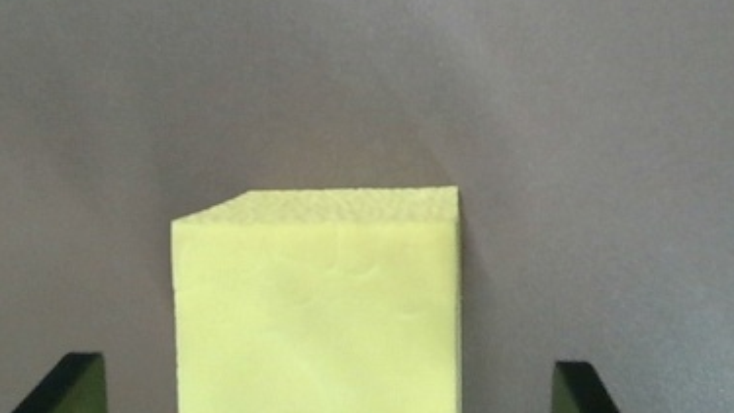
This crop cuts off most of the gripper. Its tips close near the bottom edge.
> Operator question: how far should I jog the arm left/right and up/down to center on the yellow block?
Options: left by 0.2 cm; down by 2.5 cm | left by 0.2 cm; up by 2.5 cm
left by 0.2 cm; up by 2.5 cm
